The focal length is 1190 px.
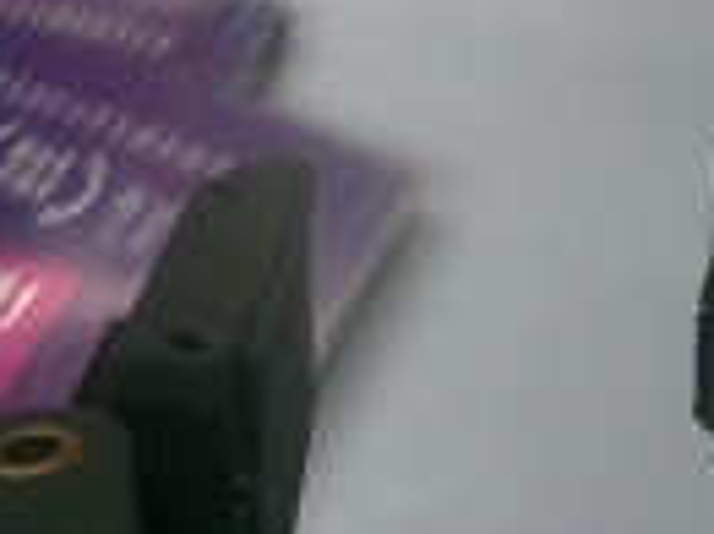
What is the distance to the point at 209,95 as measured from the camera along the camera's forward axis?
0.21 metres

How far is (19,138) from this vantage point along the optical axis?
8.33 inches

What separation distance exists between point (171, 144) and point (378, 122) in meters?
0.04

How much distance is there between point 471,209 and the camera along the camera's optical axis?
0.669 ft

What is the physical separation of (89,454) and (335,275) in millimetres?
128

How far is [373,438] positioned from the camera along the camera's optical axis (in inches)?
7.52

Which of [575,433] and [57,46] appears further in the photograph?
[57,46]

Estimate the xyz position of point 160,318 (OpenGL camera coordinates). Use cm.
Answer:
(-1.2, -0.3, -7.6)

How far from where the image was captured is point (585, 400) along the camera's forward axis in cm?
18.4

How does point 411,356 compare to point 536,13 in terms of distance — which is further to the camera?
point 536,13

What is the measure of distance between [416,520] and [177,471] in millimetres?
115

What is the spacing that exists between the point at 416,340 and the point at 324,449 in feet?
0.07

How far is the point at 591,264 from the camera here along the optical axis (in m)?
0.19

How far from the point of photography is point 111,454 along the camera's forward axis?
6.9 centimetres

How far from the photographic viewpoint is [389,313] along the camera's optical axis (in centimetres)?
20.0

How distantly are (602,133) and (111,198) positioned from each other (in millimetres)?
84

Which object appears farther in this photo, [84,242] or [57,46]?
[57,46]

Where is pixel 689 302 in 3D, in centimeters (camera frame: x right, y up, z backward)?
(5.2, -0.5, -18.6)

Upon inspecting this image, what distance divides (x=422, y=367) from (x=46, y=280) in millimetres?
63

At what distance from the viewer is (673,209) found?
19.3cm

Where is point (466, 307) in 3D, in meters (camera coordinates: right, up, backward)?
(0.018, -0.006, -0.197)
